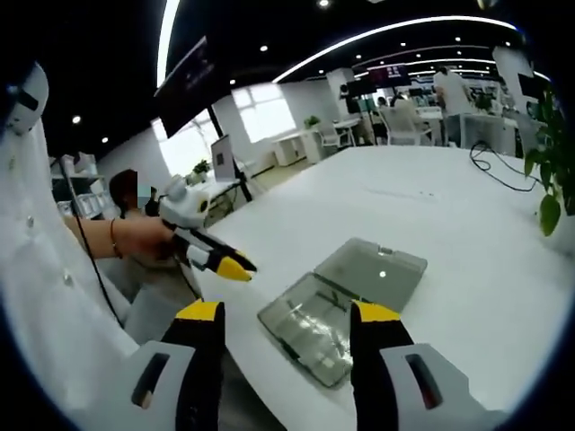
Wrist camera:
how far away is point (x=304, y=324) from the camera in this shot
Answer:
266 millimetres.
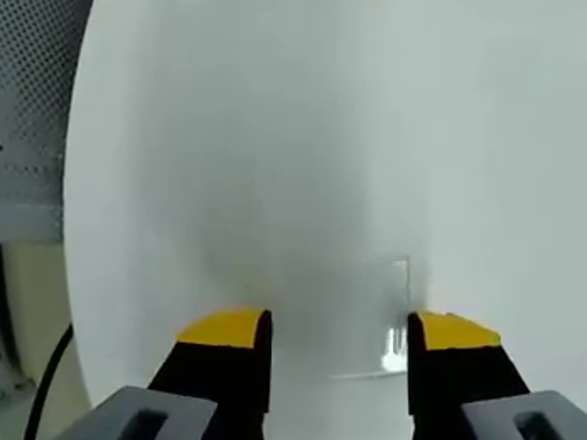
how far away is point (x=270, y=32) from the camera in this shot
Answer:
123 millimetres.
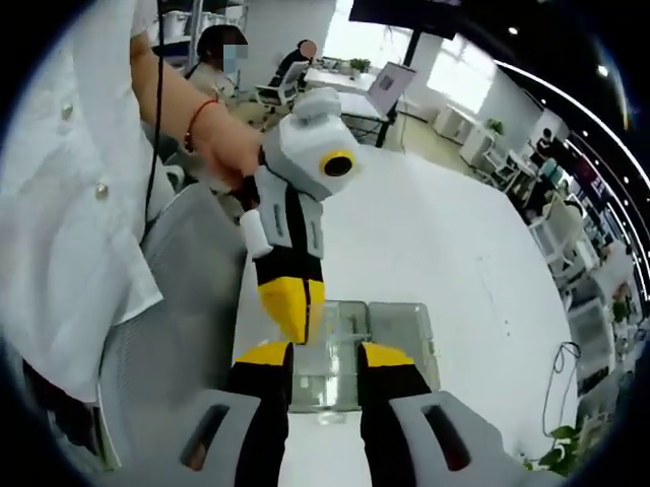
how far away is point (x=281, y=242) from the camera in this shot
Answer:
143 millimetres.
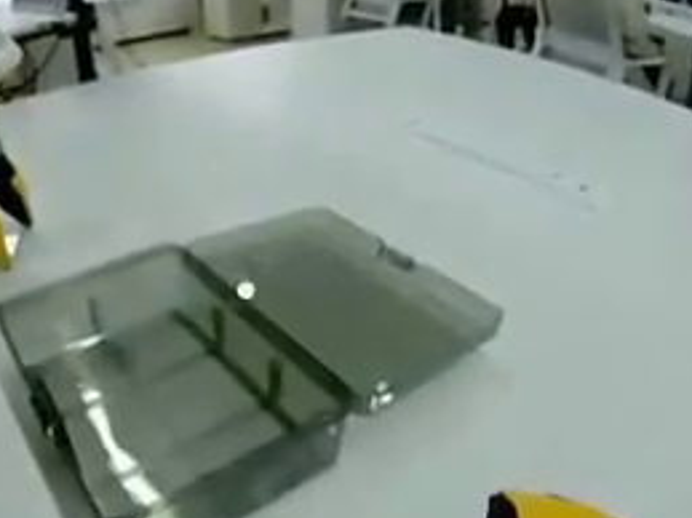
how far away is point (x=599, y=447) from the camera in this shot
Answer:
271 millimetres.
